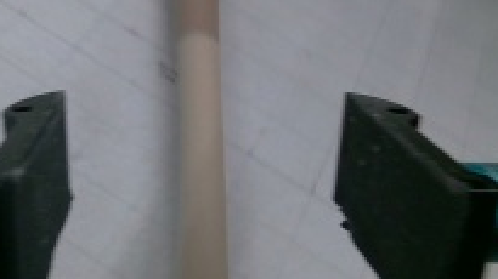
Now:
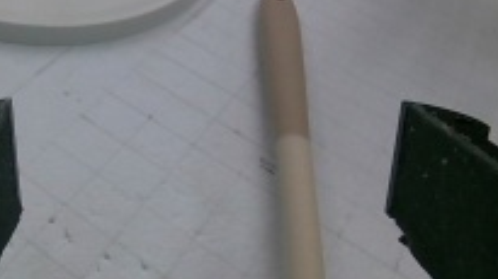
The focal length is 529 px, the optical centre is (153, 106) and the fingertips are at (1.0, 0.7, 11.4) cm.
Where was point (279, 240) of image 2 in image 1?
[176, 163]
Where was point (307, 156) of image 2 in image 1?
[214, 61]
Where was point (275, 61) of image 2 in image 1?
out of view
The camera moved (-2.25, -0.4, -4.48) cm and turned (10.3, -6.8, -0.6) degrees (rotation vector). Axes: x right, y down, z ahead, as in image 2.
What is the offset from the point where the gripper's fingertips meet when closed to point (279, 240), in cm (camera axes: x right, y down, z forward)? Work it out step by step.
Match in image 1: (176, 163)
Lens distortion: small
With the camera's turn undone = (176, 163) rotated by (-10.3, 6.8, 0.6) degrees = (241, 264)
Disparity in x = 241 - 279 = -38 px
Pixels from centre = 241 - 153 = 88 px
Depth = (focal length * move right - pixels from centre * move ahead) / disparity = (529 * (-2.25) - 88 * (-4.48)) / (-38) = (-1190.25 - (-394.24)) / (-38) = -796.01 / (-38) = 20.9 cm
Right of the camera = (x - centre x) * depth / focal length = (279 - 153) * 20.9 / 529 = 5.0 cm
Down from the camera = (y - centre y) * depth / focal length = (240 - 106) * 20.9 / 529 = 5.3 cm
Offset = (right, down, depth) - fingertips = (5.0, 5.3, 20.9) - (1.0, 0.7, 11.4) = (4.0, 4.6, 9.5) cm
Between the fingers? no
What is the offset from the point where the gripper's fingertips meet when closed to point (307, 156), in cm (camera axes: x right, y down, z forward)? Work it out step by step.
Match in image 1: (214, 61)
Lens distortion: small
With the camera's turn undone = (214, 61) rotated by (-10.3, 6.8, 0.6) degrees = (279, 158)
Disparity in x = 279 - 307 = -28 px
Pixels from centre = 279 - 153 = 126 px
Depth = (focal length * move right - pixels from centre * move ahead) / disparity = (529 * (-2.25) - 126 * (-4.48)) / (-28) = (-1190.25 - (-564.48)) / (-28) = -625.77 / (-28) = 22.3 cm
Right of the camera = (x - centre x) * depth / focal length = (307 - 153) * 22.3 / 529 = 6.5 cm
Down from the camera = (y - centre y) * depth / focal length = (156 - 106) * 22.3 / 529 = 2.1 cm
Offset = (right, down, depth) - fingertips = (6.5, 2.1, 22.3) - (1.0, 0.7, 11.4) = (5.5, 1.4, 10.9) cm
Between the fingers? no
